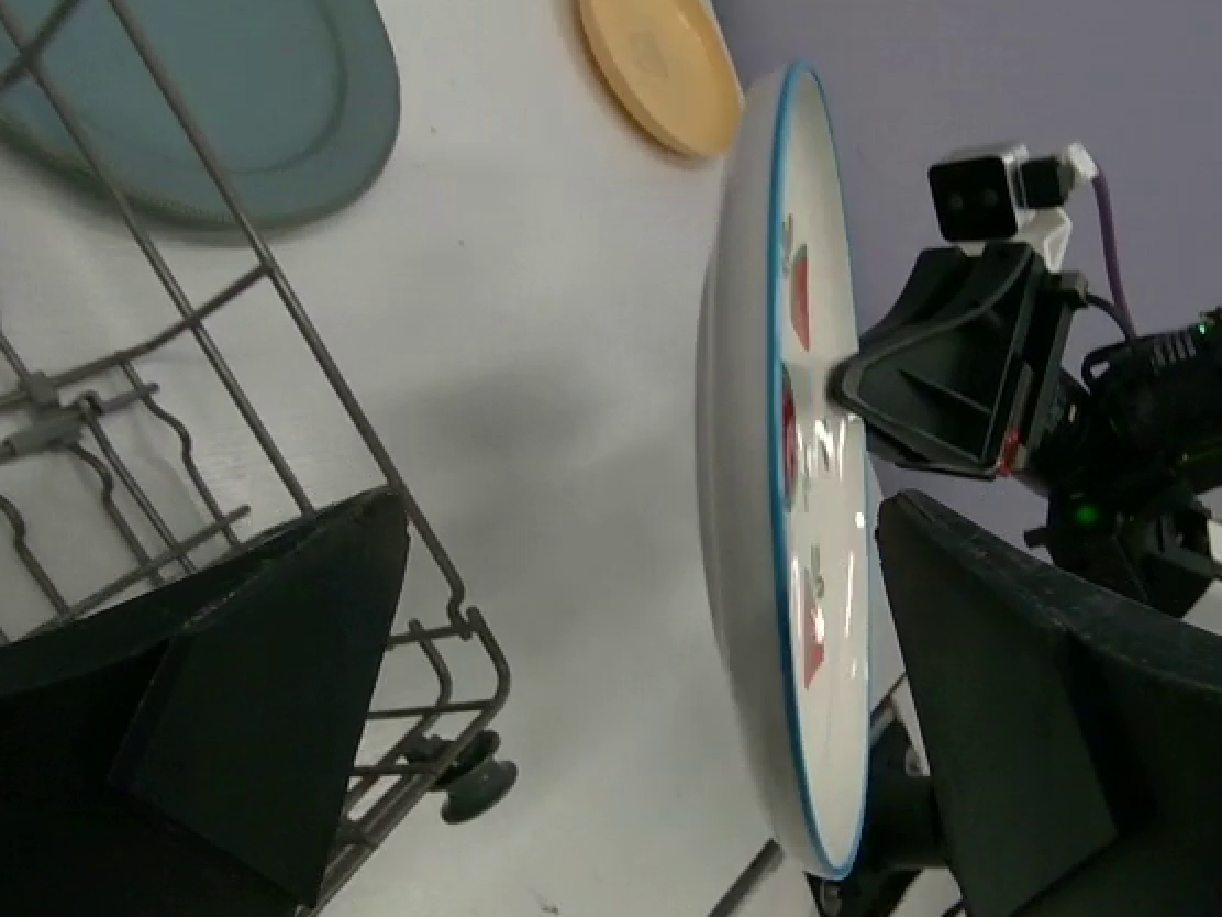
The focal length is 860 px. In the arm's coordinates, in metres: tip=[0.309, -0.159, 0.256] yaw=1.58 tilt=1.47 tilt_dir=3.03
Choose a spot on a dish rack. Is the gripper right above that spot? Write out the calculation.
Dish rack: at (56, 412)
Going straight down, the gripper lands at: (640, 495)
Error right in the picture ~ -0.042 m
Error up in the picture ~ 0.083 m
Picture right, in the arm's axes = (cos(yaw), sin(yaw)) = (cos(1.58), sin(1.58)) = (-0.009, 1.000)
Picture up, in the arm's axes = (-sin(yaw), cos(yaw)) = (-1.000, -0.009)
Move = error right * picture right + error up * picture up = -0.042 * (-0.009, 1.000) + 0.083 * (-1.000, -0.009) = (-0.083, -0.043) m
Goal = tip + move = (0.309, -0.159) + (-0.083, -0.043) = (0.226, -0.202) m
Distance to move = sqrt((-0.083)**2 + (-0.043)**2) = 0.093 m
Lined up (within 0.02 m)? 0.093 >= 0.02, so no
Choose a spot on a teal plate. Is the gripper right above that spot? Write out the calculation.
Teal plate: at (260, 16)
Going straight down, the gripper lands at: (640, 495)
Error right in the picture ~ -0.028 m
Error up in the picture ~ 0.301 m
Picture right, in the arm's axes = (cos(yaw), sin(yaw)) = (cos(1.58), sin(1.58)) = (-0.009, 1.000)
Picture up, in the arm's axes = (-sin(yaw), cos(yaw)) = (-1.000, -0.009)
Move = error right * picture right + error up * picture up = -0.028 * (-0.009, 1.000) + 0.301 * (-1.000, -0.009) = (-0.301, -0.031) m
Goal = tip + move = (0.309, -0.159) + (-0.301, -0.031) = (0.008, -0.190) m
Distance to move = sqrt((-0.301)**2 + (-0.031)**2) = 0.303 m
Lined up (within 0.02 m)? 0.303 >= 0.02, so no
